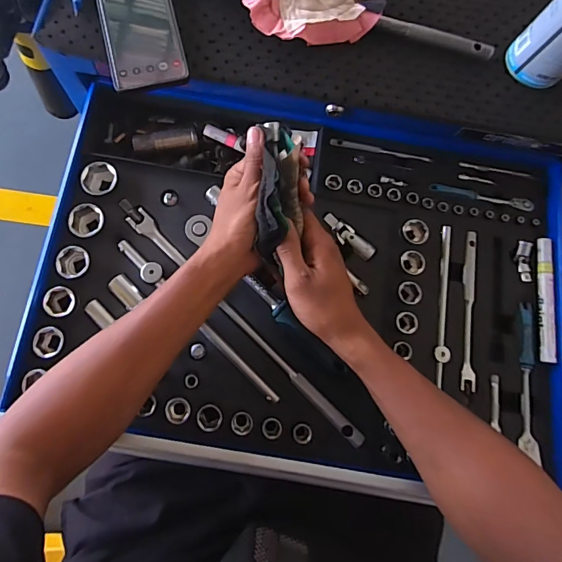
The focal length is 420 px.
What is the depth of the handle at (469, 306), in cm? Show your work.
Edge pixels: (469, 231), (468, 395)
Actual span parallel to the image plane ~ 18.8 cm
Span in pixels = sqrt((469 - 468)**2 + (395 - 231)**2) = 164 px
Depth = focal length * actual span / span in pixels = 420 * 18.8 / 164 = 48.1 cm
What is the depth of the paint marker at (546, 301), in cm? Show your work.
Edge pixels: (544, 238), (549, 363)
Actual span parallel to the image plane ~ 14.3 cm
Span in pixels = sqrt((549 - 544)**2 + (363 - 238)**2) = 125 px
Depth = focal length * actual span / span in pixels = 420 * 14.3 / 125 = 48.0 cm
